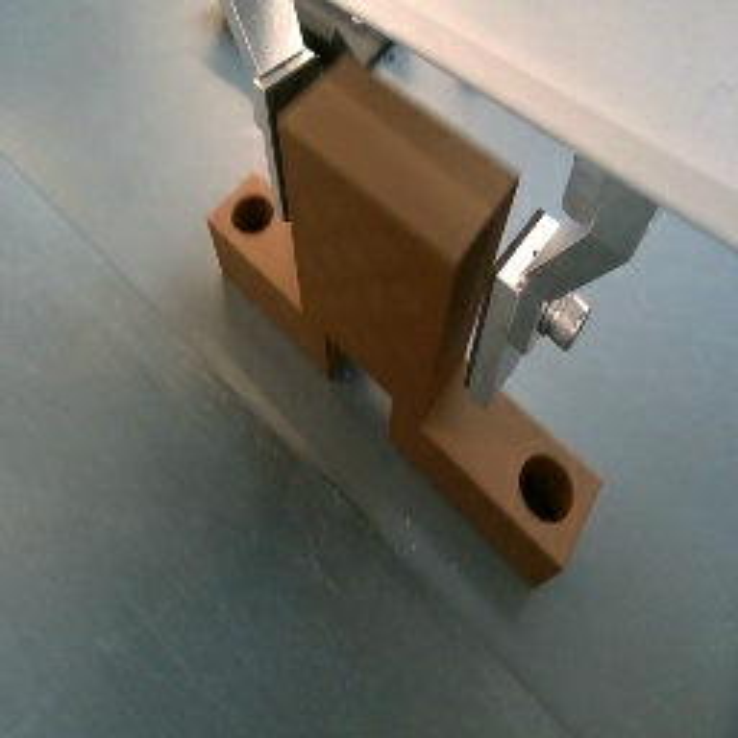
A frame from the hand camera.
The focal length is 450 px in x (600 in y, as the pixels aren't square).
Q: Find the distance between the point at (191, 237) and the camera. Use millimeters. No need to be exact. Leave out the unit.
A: 237
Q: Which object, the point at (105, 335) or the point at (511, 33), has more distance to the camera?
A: point at (105, 335)
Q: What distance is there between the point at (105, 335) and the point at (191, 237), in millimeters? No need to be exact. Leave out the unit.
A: 75
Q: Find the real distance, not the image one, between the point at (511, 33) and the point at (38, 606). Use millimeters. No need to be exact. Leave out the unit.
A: 123
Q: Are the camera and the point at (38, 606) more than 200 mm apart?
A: No
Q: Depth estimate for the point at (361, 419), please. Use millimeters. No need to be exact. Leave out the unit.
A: 200
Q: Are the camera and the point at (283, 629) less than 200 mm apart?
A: Yes
